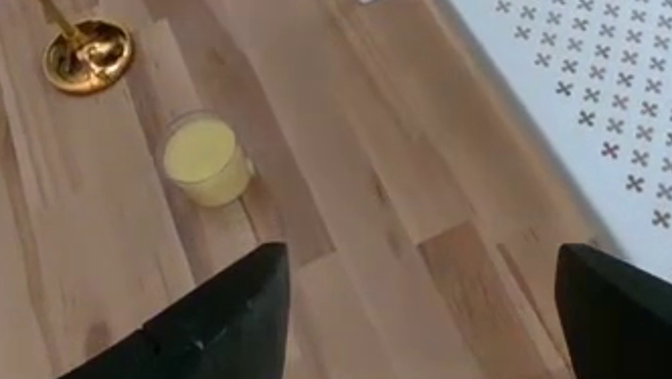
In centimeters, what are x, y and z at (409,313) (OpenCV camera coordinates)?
(4.4, 7.3, 38.9)

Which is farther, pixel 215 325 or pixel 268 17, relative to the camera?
pixel 268 17

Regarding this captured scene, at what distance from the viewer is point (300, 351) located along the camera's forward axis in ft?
1.274

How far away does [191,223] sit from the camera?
1.414ft

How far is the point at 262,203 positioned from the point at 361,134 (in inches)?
3.17

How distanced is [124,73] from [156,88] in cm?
3.0

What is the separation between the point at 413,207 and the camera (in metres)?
0.416

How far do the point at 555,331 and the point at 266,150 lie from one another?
0.709ft

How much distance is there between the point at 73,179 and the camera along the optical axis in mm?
456

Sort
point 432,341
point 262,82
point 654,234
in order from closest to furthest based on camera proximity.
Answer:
point 654,234 → point 432,341 → point 262,82

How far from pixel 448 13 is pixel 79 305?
287 millimetres

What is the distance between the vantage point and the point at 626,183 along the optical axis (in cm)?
24.1

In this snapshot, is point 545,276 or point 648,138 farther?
point 545,276

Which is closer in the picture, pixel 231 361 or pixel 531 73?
pixel 231 361

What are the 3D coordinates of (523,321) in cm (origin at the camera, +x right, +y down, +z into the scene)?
(10.9, 7.6, 37.8)

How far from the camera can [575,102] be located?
0.258m

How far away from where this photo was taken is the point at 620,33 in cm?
26.8

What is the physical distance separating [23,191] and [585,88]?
0.374 meters

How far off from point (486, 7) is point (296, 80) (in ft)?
0.682

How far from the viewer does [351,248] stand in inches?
16.16

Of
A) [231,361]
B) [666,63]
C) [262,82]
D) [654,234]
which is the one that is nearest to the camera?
[231,361]

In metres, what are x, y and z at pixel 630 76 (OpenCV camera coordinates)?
(0.121, -0.046, 0.259)

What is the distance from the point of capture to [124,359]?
68 mm
